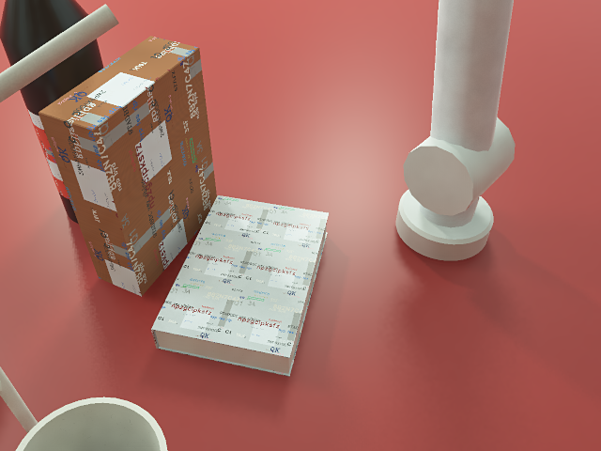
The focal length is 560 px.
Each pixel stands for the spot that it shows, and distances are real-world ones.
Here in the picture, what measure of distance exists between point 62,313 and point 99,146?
0.709 feet

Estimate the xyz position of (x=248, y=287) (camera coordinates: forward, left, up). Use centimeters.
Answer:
(56.7, 5.3, -6.4)

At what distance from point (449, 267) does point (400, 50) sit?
52.3 centimetres

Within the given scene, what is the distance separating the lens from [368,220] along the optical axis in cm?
69.0

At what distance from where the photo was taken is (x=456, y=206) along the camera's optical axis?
58.3cm

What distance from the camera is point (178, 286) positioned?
1.862 feet

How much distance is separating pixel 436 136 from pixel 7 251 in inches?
19.73

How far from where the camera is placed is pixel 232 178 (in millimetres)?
743

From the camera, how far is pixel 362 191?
28.71 inches

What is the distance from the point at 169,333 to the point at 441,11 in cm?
38.7

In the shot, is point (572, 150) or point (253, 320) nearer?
point (253, 320)

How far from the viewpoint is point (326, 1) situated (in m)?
1.16

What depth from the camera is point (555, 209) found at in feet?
2.33

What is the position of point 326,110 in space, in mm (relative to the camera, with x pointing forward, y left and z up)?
(866, -40, 179)

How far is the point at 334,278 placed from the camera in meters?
0.62

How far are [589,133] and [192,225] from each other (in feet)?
1.95

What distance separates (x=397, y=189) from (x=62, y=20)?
0.44 metres

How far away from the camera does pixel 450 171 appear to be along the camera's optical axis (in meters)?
0.56

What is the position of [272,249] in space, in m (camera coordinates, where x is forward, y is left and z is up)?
(0.606, 0.030, -0.026)
